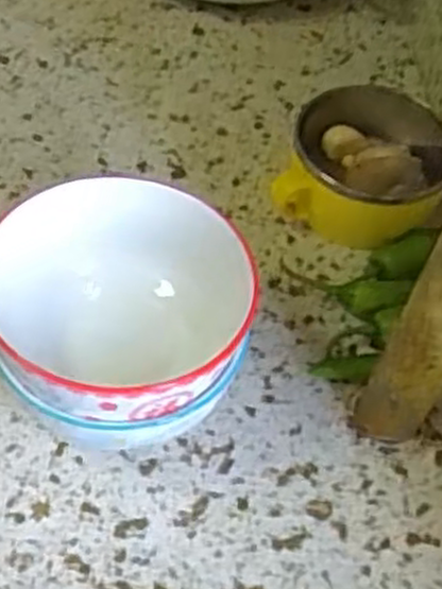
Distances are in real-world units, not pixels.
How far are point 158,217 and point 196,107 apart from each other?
0.190 metres

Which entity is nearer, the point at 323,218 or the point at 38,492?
the point at 38,492

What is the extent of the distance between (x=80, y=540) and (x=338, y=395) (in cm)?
15.8

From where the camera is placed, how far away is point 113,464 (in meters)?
0.421

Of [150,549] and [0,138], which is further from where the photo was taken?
[0,138]

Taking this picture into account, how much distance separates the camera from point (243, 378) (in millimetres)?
460

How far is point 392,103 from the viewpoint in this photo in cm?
53.3

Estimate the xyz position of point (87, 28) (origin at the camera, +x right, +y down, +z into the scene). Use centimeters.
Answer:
(-10.0, -20.1, 62.9)

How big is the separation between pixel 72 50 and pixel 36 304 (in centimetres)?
27.3

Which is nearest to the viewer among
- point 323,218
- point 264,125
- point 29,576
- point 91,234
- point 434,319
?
point 434,319

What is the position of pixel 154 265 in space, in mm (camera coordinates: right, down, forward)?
(-34, -15, 433)

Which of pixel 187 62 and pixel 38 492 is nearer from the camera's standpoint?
pixel 38 492

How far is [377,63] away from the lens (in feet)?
2.057

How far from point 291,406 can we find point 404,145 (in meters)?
0.199

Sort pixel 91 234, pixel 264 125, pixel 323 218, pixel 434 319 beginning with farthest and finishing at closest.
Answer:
pixel 264 125
pixel 323 218
pixel 91 234
pixel 434 319

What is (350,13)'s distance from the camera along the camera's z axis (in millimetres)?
668

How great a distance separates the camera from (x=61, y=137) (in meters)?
0.557

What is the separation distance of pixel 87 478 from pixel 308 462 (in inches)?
4.45

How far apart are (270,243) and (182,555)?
0.668 ft

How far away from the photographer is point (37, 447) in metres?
0.423

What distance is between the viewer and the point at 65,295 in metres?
0.424

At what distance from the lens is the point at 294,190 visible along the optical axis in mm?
497

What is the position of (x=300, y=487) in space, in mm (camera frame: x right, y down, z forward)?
(40, 97, 423)
